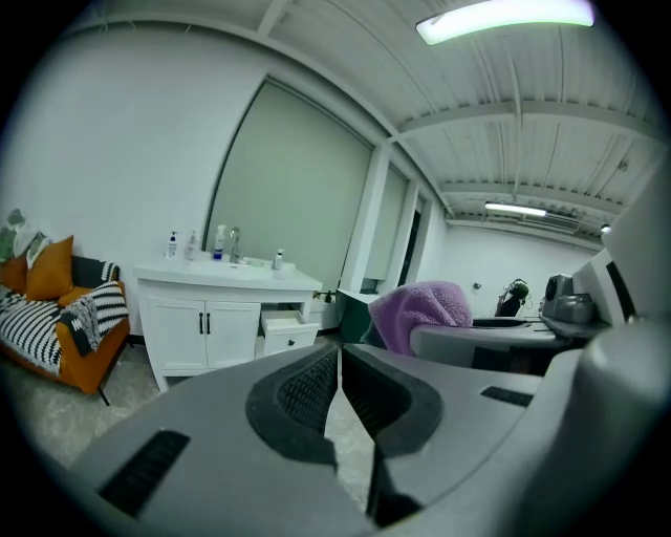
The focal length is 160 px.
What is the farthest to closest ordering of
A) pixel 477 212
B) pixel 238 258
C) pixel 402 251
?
1. pixel 477 212
2. pixel 402 251
3. pixel 238 258

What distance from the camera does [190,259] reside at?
0.803 m

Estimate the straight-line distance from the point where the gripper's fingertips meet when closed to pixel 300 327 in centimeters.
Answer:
73.9

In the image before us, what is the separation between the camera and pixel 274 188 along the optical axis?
128.1 cm

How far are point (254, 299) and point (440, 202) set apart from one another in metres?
4.092

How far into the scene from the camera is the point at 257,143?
1068 mm

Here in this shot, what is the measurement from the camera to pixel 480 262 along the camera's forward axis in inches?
127.65

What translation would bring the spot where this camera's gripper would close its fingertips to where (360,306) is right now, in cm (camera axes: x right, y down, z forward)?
(19.3, 30.6, 129.5)

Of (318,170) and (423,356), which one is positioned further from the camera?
(318,170)

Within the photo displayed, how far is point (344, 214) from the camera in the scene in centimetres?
185.4

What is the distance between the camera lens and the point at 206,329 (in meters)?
0.648

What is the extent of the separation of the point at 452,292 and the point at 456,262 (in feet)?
15.443

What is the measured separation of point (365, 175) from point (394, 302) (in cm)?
219.6

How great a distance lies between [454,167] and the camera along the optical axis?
2089 millimetres

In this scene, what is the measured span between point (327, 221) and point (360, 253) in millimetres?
552

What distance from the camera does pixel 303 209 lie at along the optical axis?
1516 mm

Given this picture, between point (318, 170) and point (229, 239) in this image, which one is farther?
point (318, 170)

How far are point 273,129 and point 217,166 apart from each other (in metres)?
0.656

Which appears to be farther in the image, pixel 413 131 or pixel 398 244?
pixel 398 244

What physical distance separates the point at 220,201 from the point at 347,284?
1.607 meters

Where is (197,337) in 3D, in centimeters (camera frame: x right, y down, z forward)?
(-72.9, 36.4, 62.2)

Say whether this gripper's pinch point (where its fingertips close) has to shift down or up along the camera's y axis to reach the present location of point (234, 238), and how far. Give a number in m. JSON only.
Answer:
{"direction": "up", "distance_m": 0.271}

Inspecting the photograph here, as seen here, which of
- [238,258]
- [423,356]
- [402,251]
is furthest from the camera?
[402,251]

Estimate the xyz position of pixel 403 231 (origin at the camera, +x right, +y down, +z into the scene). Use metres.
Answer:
(1.111, -0.617, 2.556)

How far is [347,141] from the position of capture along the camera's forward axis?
1.604m

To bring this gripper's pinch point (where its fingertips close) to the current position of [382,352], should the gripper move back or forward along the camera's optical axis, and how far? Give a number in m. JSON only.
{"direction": "back", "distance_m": 0.026}

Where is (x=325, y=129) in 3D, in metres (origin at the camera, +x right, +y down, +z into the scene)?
(-0.136, -1.502, 1.399)
